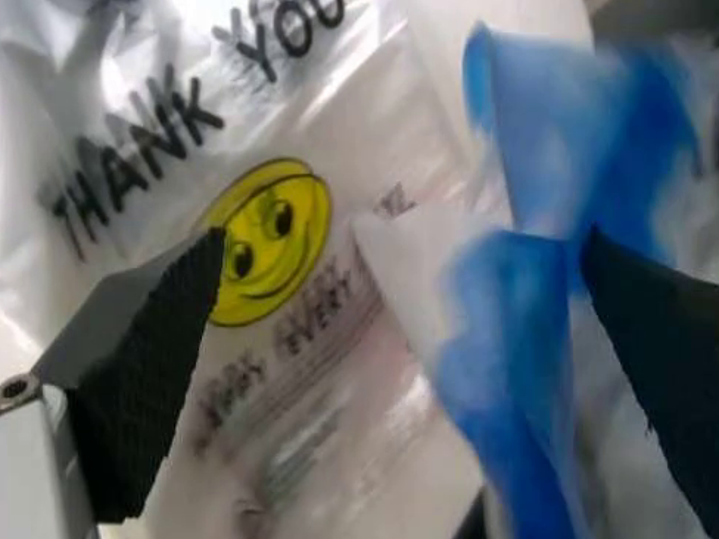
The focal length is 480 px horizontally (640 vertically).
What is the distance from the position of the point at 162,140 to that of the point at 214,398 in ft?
0.44

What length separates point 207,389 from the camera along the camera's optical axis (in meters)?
0.33

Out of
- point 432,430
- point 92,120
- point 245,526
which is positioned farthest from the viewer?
point 432,430

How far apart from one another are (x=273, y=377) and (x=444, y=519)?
225 millimetres

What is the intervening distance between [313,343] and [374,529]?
0.471ft

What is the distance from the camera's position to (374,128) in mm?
354

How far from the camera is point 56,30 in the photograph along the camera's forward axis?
0.863 ft

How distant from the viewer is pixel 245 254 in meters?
0.32

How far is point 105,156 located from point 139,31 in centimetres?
6.0

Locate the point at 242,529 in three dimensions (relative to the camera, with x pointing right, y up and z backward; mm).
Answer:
(-82, -136, -338)

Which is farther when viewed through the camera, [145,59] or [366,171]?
[366,171]

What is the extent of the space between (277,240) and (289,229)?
0.01 meters

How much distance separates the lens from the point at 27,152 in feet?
0.78

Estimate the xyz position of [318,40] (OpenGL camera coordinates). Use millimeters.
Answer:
(-28, 118, -326)

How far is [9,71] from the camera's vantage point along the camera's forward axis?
0.24 m

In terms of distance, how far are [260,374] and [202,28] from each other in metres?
0.18

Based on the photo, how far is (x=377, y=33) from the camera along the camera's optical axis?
13.58 inches

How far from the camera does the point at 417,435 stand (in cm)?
40.5

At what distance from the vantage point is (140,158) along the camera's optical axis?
0.29 meters

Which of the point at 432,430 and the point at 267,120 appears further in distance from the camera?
the point at 432,430

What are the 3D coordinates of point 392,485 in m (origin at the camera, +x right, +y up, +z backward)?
(0.028, -0.135, -0.406)

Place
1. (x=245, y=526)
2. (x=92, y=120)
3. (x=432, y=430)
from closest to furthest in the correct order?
1. (x=92, y=120)
2. (x=245, y=526)
3. (x=432, y=430)

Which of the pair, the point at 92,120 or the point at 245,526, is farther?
the point at 245,526
